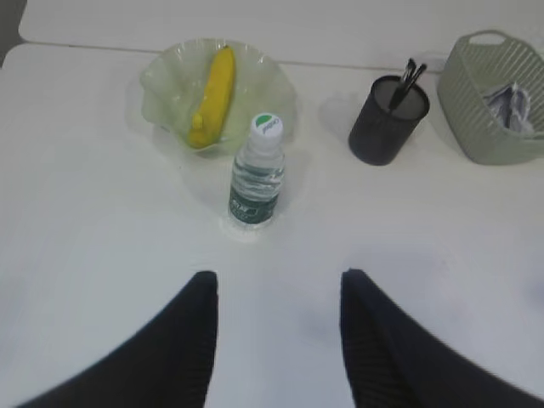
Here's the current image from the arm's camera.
**Question:** how far do I still have to push forward to be even with the bottle at pixel (259, 161)
Give it in centimetres.
**Answer:** 31.6 cm.

**Question:** What direction, left or right, puts the gripper in line with the bottle at pixel (259, 161)?
**Answer:** Left.

